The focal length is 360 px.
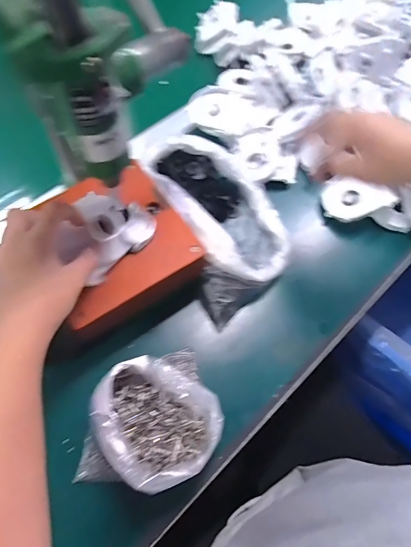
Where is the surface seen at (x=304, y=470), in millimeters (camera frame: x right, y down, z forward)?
(124, 247, 456)

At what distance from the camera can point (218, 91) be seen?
19.89 inches

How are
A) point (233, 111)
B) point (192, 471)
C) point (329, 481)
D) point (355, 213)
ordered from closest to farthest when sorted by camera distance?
point (192, 471) → point (329, 481) → point (355, 213) → point (233, 111)

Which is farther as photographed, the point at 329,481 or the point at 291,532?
the point at 329,481

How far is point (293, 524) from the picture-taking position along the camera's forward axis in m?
0.319

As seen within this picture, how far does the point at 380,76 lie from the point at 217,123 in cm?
26.5

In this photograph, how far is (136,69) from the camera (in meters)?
0.259

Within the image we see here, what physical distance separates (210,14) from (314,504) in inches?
27.04

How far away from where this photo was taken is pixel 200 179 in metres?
0.475

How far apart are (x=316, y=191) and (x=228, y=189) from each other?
0.127 meters

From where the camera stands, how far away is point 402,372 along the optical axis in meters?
0.547

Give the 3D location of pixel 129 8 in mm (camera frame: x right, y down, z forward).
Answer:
(-57, -200, 273)

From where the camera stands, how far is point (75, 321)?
332 millimetres

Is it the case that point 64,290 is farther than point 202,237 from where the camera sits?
No

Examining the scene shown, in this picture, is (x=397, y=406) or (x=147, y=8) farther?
(x=397, y=406)

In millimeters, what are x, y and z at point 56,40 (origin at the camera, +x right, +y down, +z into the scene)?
(-82, -129, 201)

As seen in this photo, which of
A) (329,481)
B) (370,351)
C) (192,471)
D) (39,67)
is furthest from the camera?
(370,351)

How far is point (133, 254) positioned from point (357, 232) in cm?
31.9

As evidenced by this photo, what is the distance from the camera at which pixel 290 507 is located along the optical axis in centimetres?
35.2

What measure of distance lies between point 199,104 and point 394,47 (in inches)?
12.01

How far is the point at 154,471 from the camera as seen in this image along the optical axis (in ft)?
1.020

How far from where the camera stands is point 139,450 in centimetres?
31.7

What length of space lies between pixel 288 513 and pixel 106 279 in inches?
11.15
